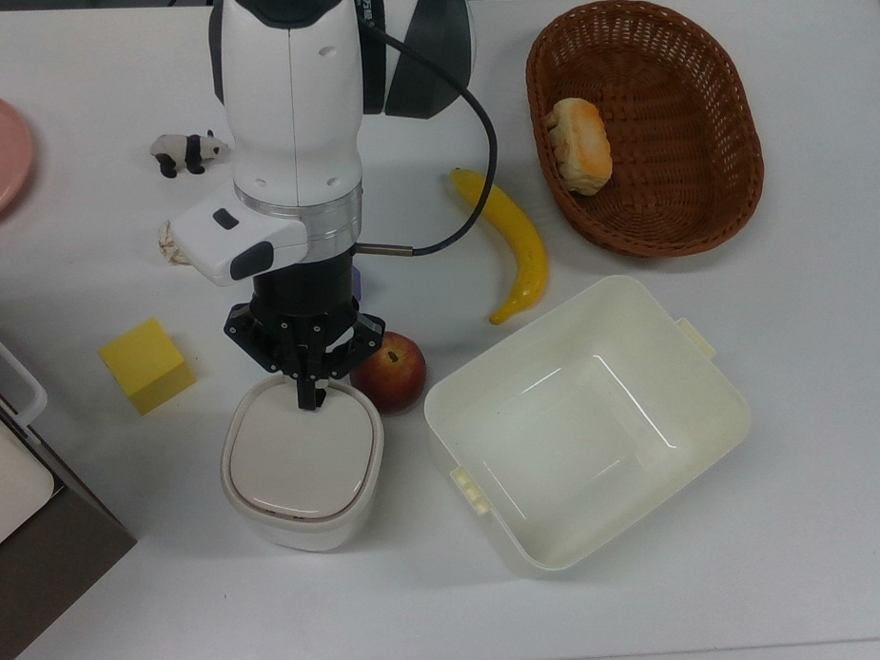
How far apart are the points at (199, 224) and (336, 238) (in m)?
0.09
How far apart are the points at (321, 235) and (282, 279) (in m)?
0.05
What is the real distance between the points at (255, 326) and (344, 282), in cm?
9.8
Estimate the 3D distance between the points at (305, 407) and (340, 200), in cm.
22.9
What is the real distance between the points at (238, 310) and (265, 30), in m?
0.26
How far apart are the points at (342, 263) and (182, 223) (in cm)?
11.3
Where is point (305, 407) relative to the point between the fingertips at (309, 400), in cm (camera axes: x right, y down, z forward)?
-0.2, 0.5, -1.0
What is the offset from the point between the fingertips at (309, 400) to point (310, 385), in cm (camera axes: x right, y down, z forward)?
0.4, -1.5, -3.0
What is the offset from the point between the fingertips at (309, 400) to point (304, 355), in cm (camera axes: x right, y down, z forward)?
-0.1, -4.0, -2.6
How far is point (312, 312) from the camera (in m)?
0.61
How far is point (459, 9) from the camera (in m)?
0.57
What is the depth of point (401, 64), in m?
0.57
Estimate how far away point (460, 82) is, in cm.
59.9
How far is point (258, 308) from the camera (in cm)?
64.7
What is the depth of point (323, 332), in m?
0.65
